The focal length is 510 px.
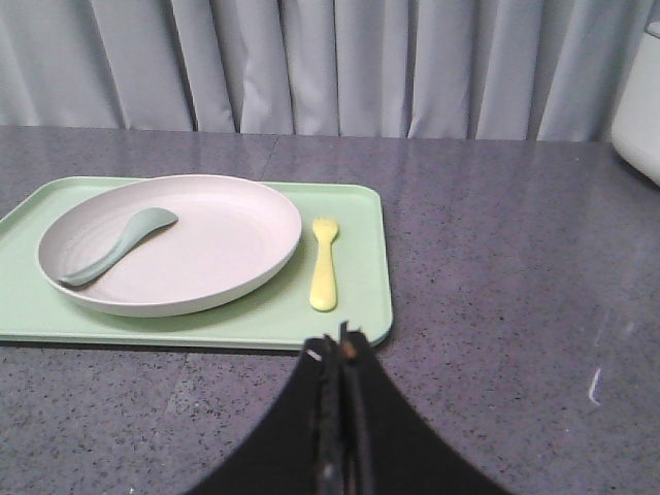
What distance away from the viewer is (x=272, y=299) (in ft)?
1.356

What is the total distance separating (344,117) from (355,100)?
2.9 cm

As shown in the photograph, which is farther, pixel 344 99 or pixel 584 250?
pixel 344 99

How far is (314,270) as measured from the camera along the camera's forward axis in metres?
0.450

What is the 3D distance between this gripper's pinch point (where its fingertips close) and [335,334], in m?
0.265

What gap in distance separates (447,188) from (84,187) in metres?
0.421

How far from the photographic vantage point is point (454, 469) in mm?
65

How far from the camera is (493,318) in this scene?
1.314 feet

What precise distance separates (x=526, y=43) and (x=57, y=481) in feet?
2.261

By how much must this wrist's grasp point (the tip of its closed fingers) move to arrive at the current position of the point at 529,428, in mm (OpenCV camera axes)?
(121, 85, 195)

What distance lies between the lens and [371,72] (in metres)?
0.710

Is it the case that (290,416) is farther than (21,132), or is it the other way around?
(21,132)

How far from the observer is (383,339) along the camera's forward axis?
36.5 centimetres

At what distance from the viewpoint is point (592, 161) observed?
68.3cm

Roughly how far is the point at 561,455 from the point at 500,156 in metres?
0.476

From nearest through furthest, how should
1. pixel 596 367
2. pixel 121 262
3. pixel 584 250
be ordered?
pixel 596 367 → pixel 121 262 → pixel 584 250

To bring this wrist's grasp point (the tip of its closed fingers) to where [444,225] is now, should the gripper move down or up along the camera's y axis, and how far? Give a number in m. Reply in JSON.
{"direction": "up", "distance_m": 0.043}

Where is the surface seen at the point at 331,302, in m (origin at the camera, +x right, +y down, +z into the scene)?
(0.004, 0.053, 0.404)

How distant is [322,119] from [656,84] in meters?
0.413

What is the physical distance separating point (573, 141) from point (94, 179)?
65.0cm

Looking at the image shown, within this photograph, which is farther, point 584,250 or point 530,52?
point 530,52

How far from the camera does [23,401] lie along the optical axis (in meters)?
0.326

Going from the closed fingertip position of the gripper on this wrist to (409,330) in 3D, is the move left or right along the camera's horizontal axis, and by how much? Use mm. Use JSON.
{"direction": "right", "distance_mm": 60}

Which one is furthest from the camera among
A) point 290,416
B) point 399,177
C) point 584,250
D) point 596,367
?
point 399,177

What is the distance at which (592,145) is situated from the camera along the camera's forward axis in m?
0.734

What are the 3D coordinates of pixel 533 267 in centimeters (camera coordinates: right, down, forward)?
(18.7, 2.9, 46.1)

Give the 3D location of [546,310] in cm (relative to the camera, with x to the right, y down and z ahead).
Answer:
(17.6, 6.0, 40.9)
